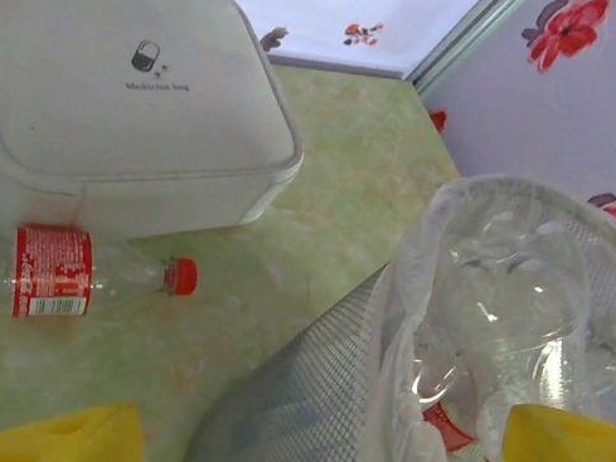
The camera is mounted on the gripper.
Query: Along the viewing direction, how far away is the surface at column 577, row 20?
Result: 66.4 cm.
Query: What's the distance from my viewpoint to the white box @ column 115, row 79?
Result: 38.9 cm.
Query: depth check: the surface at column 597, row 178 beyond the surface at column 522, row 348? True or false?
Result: True.
